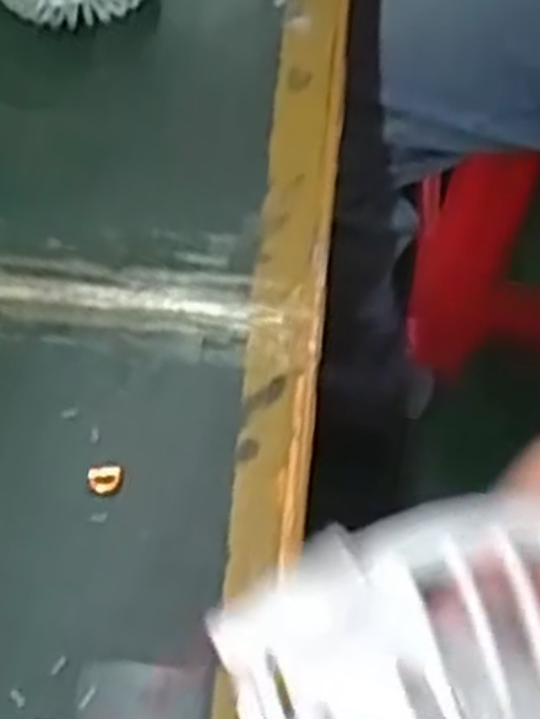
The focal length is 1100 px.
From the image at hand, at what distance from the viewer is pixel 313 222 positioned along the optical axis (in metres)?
0.492

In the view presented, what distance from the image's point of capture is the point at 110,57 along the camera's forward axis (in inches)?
21.70

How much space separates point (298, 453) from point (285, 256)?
3.69 inches

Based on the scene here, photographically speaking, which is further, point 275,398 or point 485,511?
point 275,398

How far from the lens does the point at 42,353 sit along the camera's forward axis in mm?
460

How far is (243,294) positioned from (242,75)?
15.6 centimetres

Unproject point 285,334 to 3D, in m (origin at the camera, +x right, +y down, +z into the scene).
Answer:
(0.007, -0.010, 0.461)

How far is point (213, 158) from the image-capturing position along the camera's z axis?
1.830 ft

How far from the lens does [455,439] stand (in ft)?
3.890

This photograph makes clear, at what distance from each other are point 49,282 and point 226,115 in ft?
0.488

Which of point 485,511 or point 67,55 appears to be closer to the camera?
point 485,511

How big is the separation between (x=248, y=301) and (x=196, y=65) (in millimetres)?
161

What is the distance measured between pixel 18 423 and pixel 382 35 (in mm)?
450

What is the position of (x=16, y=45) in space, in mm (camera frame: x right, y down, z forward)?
(-122, -152, 538)

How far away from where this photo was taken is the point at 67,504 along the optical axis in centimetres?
42.5

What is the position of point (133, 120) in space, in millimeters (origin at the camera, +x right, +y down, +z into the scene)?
(-67, -118, 547)

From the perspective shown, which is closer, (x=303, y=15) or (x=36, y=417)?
(x=36, y=417)

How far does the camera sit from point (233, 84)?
1.873 ft

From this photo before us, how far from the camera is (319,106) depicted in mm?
517

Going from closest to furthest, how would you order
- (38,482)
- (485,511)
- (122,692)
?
(485,511) < (122,692) < (38,482)

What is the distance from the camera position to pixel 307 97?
0.521 meters

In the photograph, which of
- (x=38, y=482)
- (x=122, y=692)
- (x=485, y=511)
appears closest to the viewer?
(x=485, y=511)

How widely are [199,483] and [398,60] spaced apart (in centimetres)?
44.6
